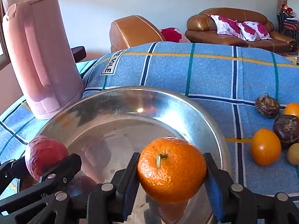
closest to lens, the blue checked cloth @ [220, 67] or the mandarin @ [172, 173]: The mandarin.
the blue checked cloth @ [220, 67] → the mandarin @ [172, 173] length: 9 inches.
